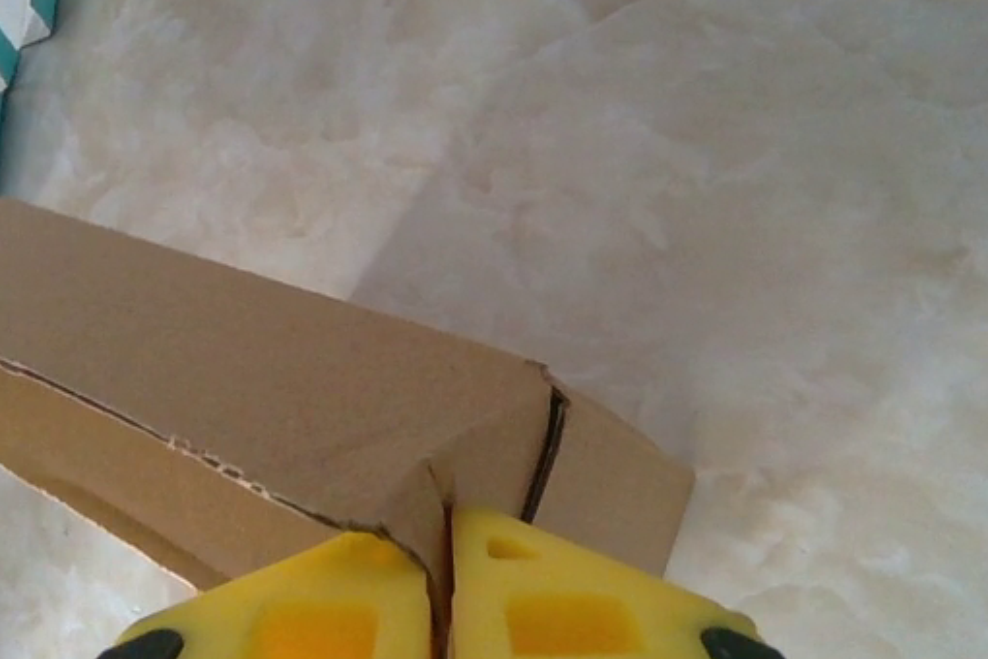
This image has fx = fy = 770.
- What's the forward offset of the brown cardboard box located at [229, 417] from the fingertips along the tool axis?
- 1.0 cm
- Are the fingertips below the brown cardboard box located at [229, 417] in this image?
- yes
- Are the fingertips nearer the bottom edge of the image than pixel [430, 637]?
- no
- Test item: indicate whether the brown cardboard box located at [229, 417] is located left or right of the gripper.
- left
